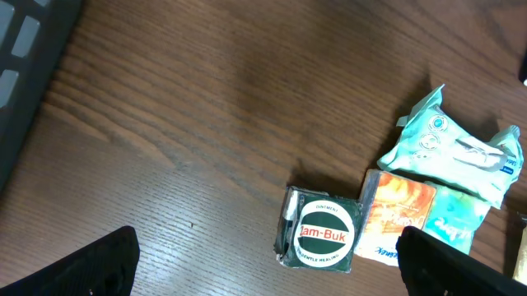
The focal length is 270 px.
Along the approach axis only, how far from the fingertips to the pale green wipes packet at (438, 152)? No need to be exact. 12 cm.
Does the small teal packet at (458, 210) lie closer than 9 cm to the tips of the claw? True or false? False.
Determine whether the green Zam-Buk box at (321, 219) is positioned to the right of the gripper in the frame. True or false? True.
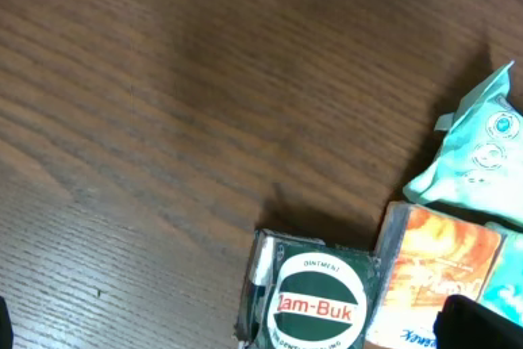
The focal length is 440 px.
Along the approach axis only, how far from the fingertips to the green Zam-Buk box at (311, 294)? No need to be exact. 9 cm.
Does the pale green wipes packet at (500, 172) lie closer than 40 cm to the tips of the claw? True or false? True.
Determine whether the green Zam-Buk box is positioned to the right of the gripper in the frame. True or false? True.
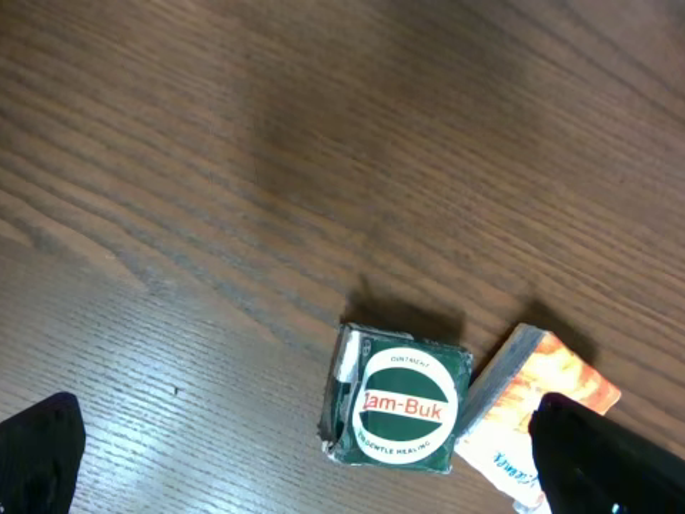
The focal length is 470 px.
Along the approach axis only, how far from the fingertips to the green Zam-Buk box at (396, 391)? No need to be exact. 9 cm.
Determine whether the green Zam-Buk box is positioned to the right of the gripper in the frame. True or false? True.
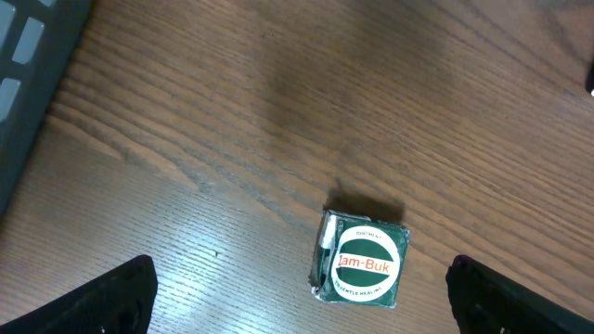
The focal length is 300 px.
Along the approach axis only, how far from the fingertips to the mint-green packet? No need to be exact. 10 cm.
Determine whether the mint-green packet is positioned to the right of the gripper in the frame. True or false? True.
